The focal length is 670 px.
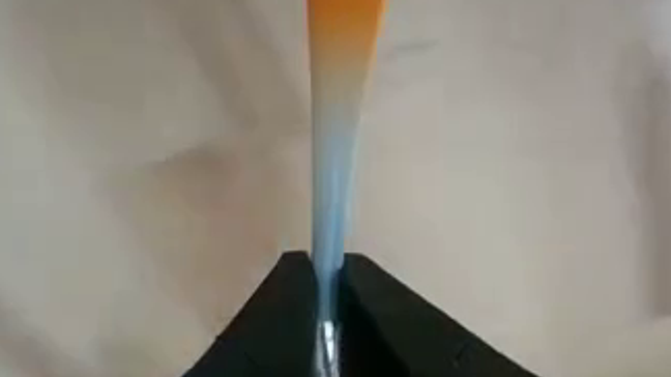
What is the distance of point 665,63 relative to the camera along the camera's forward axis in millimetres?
156

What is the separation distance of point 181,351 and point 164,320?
0.044ft

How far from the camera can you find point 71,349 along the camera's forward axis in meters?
0.197

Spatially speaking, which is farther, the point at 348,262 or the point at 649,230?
the point at 649,230

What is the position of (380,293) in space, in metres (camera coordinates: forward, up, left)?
(0.091, -0.014, -0.006)

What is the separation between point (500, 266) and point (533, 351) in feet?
0.121

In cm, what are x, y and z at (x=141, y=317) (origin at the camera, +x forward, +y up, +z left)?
(19.1, -3.7, 5.6)

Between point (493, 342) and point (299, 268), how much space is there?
12.3 cm

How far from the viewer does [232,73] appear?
0.492 feet

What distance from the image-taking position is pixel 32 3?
0.137 m

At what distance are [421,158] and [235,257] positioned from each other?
5.6 cm

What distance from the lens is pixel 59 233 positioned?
172 mm

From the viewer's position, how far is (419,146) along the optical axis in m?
0.164

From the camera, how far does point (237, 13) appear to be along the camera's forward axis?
14.2 centimetres

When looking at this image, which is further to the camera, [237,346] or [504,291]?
[504,291]

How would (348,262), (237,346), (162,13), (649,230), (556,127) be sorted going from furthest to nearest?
(649,230) → (556,127) → (162,13) → (348,262) → (237,346)

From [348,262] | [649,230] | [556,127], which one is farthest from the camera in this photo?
[649,230]

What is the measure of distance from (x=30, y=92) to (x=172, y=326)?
0.080 meters

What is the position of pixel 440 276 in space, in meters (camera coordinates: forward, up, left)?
(0.188, -0.024, -0.028)

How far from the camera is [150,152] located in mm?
160

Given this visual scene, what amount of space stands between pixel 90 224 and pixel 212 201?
0.033 m

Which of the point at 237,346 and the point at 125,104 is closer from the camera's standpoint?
the point at 237,346

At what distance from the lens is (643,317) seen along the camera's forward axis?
0.202 m
